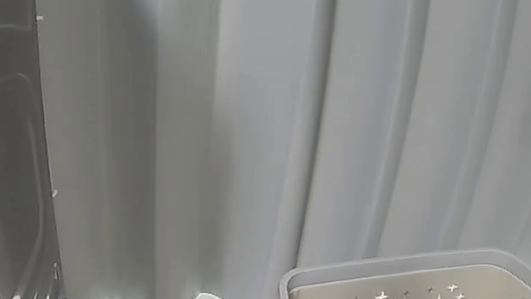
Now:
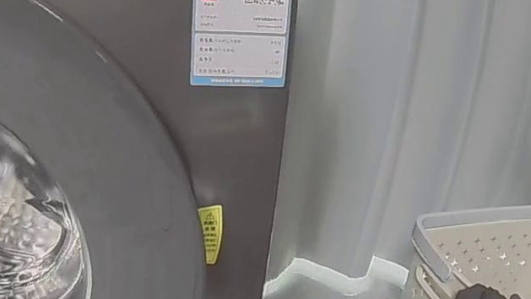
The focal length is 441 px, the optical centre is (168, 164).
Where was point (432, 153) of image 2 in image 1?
[353, 173]
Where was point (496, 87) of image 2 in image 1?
[436, 92]
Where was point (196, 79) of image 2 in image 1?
out of view
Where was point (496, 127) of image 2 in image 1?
[437, 141]
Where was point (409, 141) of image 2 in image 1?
[326, 159]
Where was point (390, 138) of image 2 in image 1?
[291, 158]
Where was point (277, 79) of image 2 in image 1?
out of view
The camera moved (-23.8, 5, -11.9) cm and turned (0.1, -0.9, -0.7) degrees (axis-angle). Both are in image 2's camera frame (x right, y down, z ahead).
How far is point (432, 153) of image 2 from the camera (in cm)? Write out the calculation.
Match in image 1: (353, 173)
Lens distortion: too large to triangulate
Estimated depth ≈ 91.1 cm
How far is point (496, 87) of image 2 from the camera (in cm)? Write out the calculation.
Match in image 1: (436, 92)
Lens distortion: too large to triangulate
Estimated depth ≈ 87.9 cm
